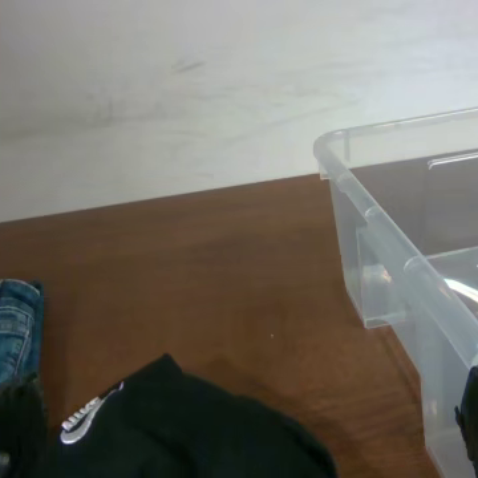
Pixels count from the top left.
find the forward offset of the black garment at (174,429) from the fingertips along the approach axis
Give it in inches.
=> 4in
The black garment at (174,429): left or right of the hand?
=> left
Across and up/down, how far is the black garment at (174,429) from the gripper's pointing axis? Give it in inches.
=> left by 2in, then down by 5in
